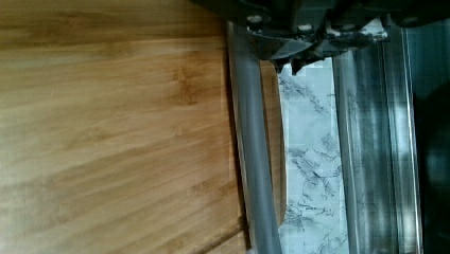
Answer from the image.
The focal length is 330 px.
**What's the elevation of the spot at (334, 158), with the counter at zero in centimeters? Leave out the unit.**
0.0

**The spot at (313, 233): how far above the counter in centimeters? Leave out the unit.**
0.0

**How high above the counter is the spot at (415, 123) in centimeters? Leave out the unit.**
4.6

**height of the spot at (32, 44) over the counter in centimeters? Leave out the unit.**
2.2

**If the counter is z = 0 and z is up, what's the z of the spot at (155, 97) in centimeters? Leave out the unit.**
2.1

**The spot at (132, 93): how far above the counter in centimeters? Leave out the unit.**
2.1

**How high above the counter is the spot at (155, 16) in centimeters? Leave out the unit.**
2.1

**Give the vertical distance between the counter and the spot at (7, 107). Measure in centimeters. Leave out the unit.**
2.2

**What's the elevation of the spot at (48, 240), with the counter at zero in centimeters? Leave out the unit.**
2.2

